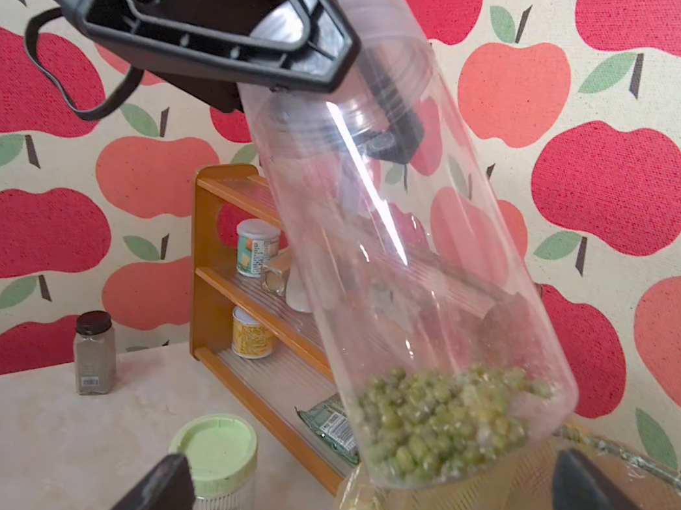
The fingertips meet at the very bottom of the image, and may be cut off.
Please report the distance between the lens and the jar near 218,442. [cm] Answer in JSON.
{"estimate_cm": 42.3}
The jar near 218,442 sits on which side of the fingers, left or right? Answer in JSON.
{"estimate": "left"}
